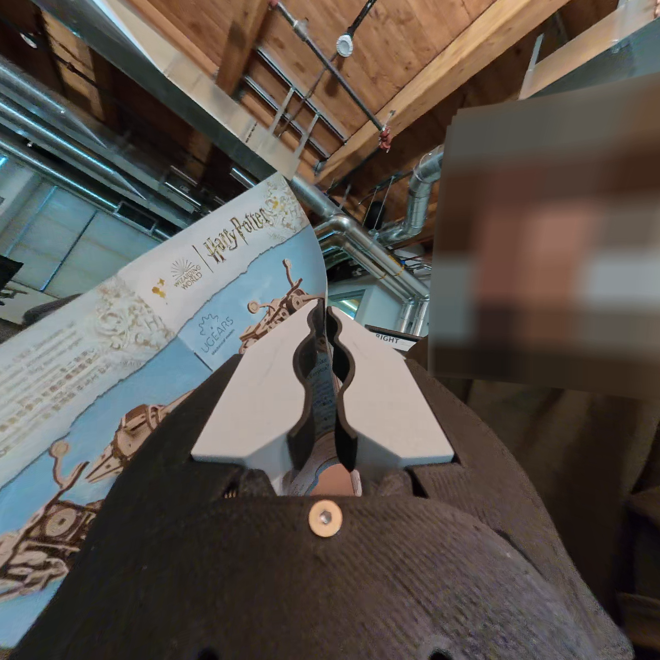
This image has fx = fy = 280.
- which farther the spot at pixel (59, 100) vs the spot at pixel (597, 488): spot at pixel (59, 100)
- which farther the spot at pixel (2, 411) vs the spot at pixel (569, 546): spot at pixel (569, 546)
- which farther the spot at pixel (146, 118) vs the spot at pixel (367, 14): spot at pixel (146, 118)
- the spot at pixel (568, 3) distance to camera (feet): 5.2
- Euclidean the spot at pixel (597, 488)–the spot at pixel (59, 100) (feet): 18.3
